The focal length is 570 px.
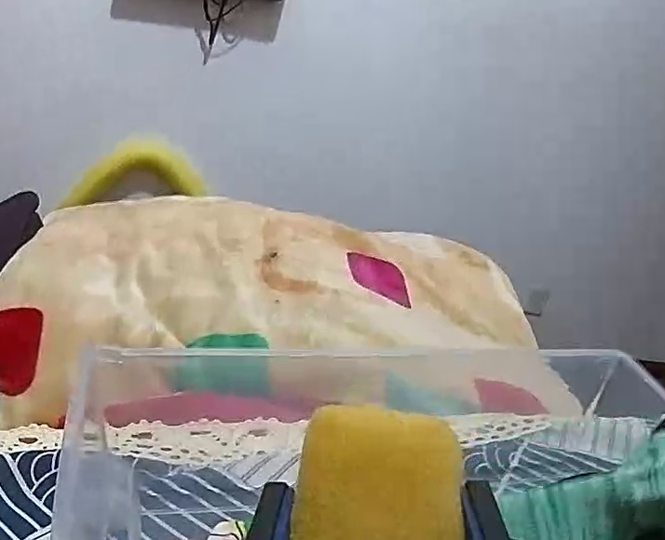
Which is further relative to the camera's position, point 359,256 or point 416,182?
point 416,182

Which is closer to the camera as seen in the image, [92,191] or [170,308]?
[170,308]

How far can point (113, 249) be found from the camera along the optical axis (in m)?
0.636

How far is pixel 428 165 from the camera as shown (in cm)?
158.9

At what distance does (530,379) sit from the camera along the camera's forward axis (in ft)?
0.859

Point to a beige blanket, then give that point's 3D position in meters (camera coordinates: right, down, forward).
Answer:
(268, 276), at (-0.073, 0.006, 0.660)

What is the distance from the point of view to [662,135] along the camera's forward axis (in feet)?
5.652

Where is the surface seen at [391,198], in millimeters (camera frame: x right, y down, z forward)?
(164, -203, 1607)

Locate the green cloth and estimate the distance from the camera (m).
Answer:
[650,508], 0.127 m

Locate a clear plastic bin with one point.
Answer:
(101,425)

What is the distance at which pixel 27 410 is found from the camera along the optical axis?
18.16 inches

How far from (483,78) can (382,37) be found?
316 mm

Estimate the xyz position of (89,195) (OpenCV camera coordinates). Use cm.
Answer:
(-61.8, -20.6, 136.7)

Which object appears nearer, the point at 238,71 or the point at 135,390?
the point at 135,390

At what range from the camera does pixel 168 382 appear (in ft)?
0.689

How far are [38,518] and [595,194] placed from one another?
187.8cm

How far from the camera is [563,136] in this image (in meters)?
1.644

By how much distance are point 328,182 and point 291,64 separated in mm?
336

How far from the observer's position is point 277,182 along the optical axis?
1511 mm

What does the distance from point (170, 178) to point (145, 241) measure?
2.639 ft
